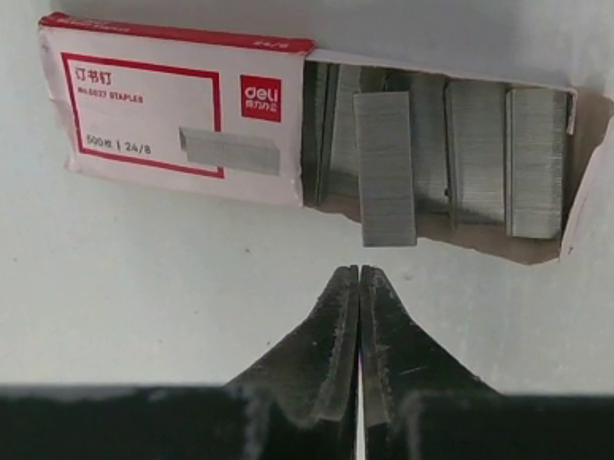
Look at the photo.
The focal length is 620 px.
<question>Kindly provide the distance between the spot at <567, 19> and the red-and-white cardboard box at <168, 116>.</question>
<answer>0.090 meters</answer>
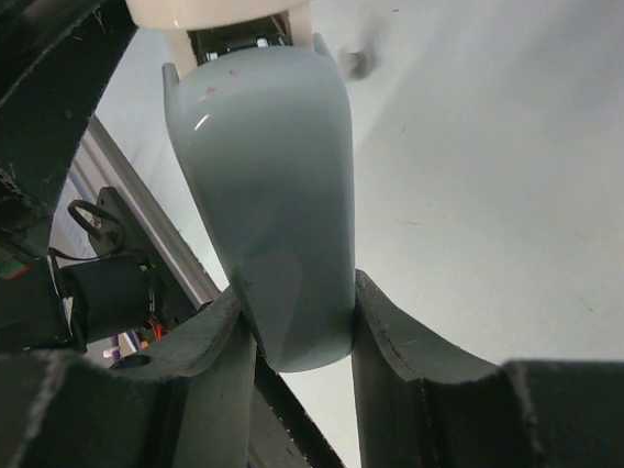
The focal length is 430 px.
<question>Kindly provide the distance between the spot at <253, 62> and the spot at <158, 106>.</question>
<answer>0.307 meters</answer>
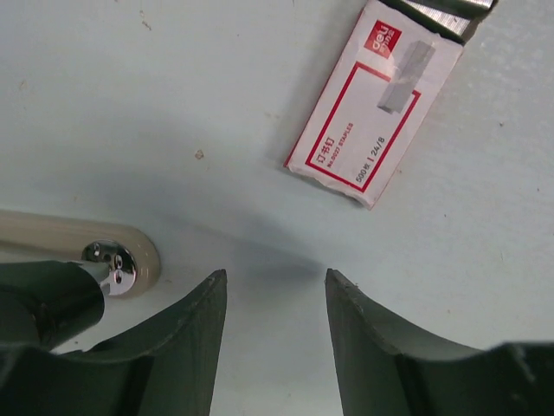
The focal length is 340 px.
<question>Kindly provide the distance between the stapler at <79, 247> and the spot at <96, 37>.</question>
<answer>0.096 meters</answer>
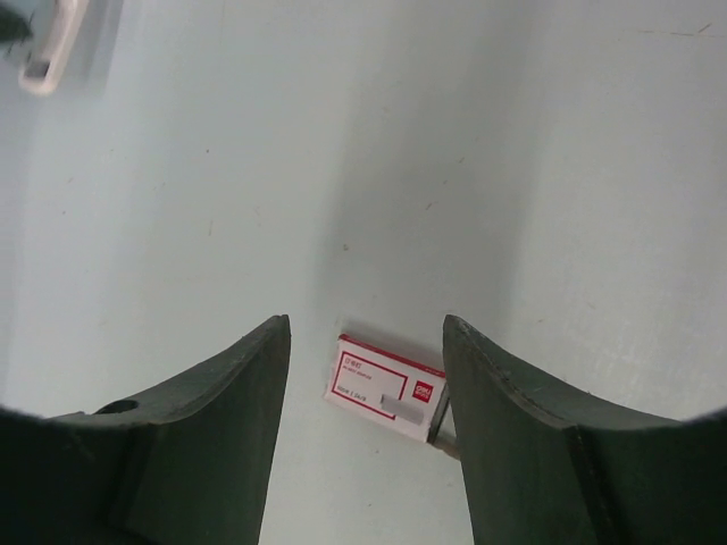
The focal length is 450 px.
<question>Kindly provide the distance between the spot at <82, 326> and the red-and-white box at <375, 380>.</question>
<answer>0.258 meters</answer>
